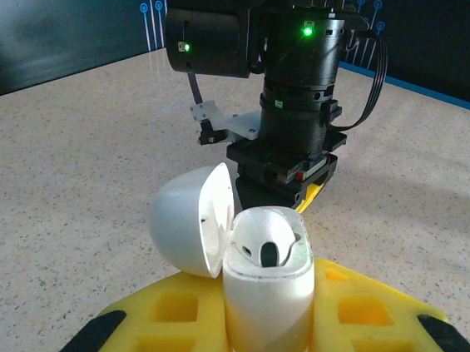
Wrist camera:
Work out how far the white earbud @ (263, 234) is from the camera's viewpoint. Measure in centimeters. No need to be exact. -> approx. 7 centimeters
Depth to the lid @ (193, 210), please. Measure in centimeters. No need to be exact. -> approx. 7 centimeters
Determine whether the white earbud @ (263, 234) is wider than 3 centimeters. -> no
